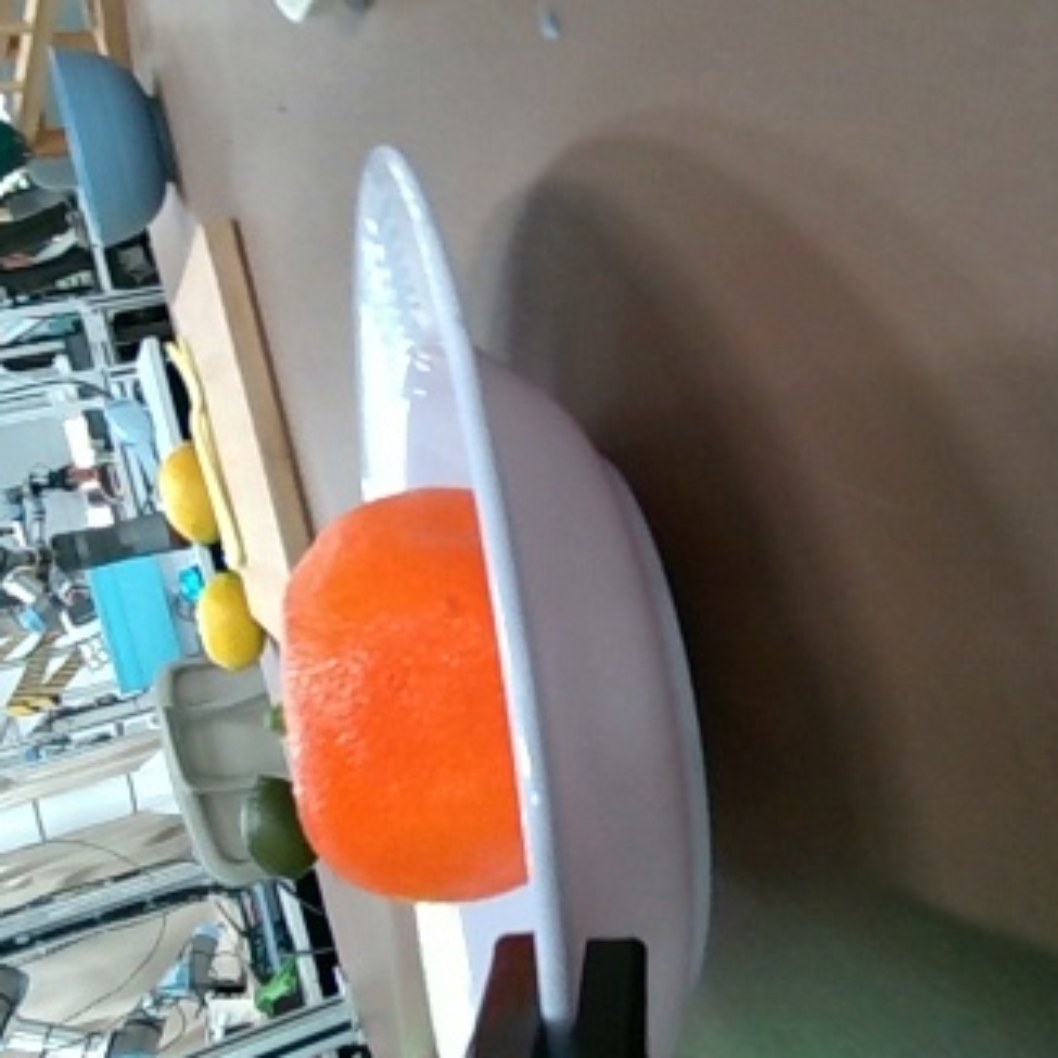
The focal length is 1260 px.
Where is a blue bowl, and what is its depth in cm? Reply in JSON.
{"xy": [112, 122], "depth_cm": 82.2}
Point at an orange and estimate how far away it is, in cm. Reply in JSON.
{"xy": [395, 698], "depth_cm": 20.2}
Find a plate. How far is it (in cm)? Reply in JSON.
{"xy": [581, 603], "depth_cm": 16.6}
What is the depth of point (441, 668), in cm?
20.2
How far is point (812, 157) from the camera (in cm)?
15.7
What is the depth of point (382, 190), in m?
0.238
